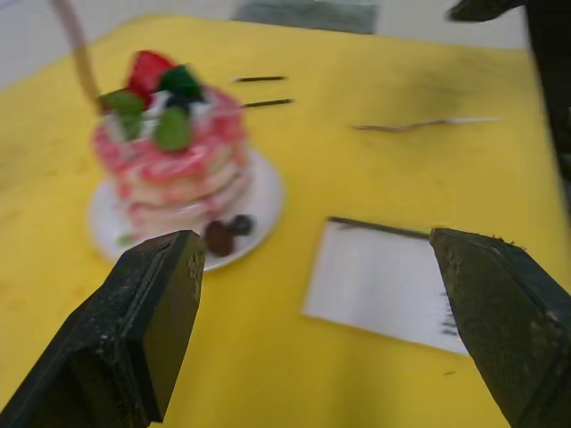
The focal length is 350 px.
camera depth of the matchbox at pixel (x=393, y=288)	189 mm
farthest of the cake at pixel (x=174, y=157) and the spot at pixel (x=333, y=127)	the spot at pixel (x=333, y=127)
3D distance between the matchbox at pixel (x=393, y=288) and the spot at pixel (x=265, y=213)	85 mm
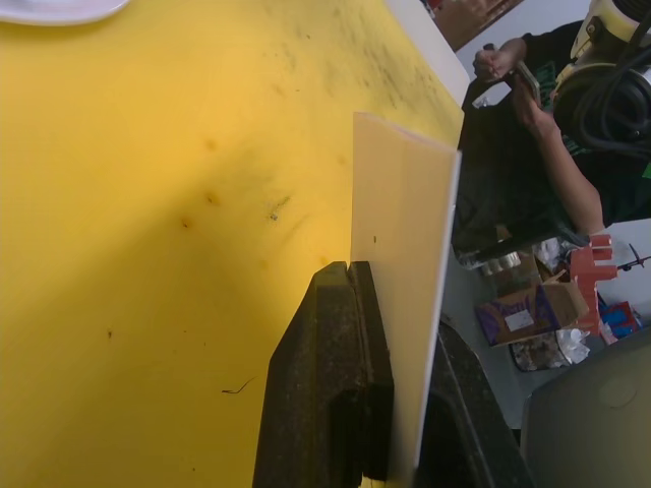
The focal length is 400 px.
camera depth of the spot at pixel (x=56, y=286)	96 mm
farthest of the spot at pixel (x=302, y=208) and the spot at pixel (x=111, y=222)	the spot at pixel (x=302, y=208)
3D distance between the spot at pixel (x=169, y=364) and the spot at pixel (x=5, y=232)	50 mm
